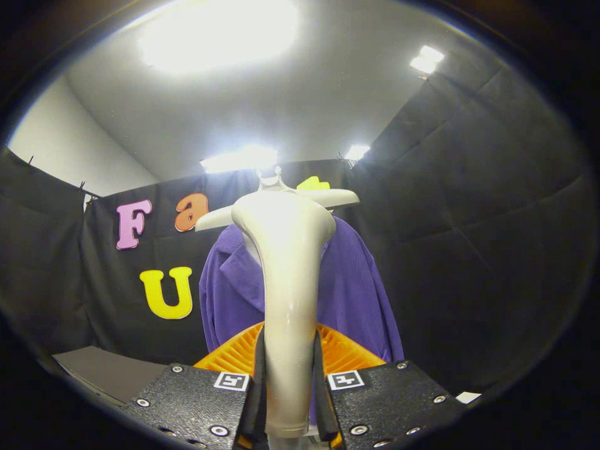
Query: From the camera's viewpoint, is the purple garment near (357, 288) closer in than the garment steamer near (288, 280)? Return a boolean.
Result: false
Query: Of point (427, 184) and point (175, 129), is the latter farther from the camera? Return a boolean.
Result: true
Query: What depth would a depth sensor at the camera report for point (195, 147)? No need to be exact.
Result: around 2198 mm
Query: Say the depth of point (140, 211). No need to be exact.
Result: around 914 mm
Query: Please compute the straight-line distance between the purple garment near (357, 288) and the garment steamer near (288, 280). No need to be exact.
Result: around 303 mm
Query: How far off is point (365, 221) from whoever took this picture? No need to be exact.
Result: around 1150 mm
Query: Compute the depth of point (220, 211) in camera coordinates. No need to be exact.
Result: around 443 mm
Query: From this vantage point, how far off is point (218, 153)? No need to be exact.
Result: around 2484 mm
